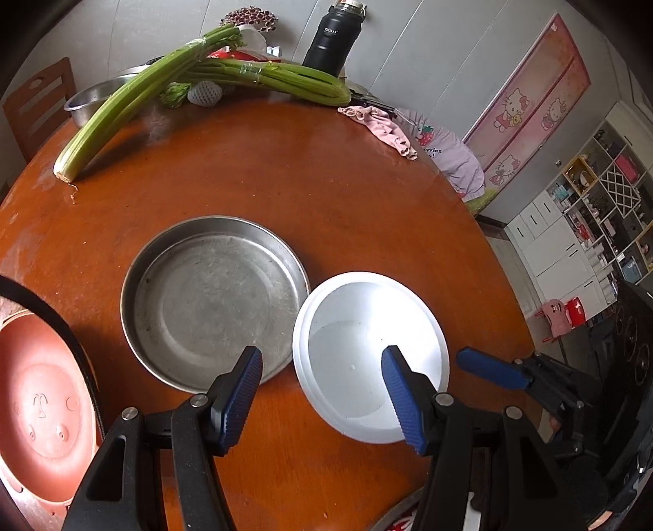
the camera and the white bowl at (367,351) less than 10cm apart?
No.
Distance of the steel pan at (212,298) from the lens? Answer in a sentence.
In this image, the depth of the steel pan at (212,298) is roughly 17.1cm.
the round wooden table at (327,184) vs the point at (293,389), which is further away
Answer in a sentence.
Of the round wooden table at (327,184) and the point at (293,389), the one farther from the camera is the round wooden table at (327,184).
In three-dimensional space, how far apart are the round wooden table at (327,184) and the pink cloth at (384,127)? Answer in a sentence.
distance from the round wooden table at (327,184) to the pink cloth at (384,127) is roughly 27.5cm
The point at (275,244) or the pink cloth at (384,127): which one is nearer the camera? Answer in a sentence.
Of the point at (275,244) and the pink cloth at (384,127), the one in front from the camera's view is the point at (275,244).
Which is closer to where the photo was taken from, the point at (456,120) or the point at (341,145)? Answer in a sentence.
Comparing the point at (456,120) with the point at (341,145), the nearer to the camera is the point at (341,145).
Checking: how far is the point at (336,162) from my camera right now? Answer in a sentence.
Along the camera's viewing axis, the point at (336,162) is 32.8cm out.
